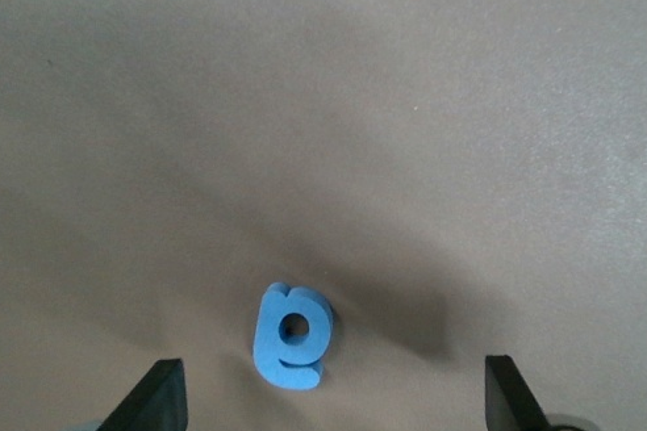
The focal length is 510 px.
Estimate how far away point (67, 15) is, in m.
0.154
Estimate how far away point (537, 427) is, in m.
0.113
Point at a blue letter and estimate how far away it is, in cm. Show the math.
Position in the image: (286, 358)
Edge pixels: (282, 386), (302, 288)
Size in pixels = sqrt((302 - 282)**2 + (386 - 288)**2) = 100 px
Physical size ~ 3.3 cm
Depth = focal length * physical size / size in pixels = 510 * 3.3 / 100 = 16.8 cm
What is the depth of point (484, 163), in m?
0.157
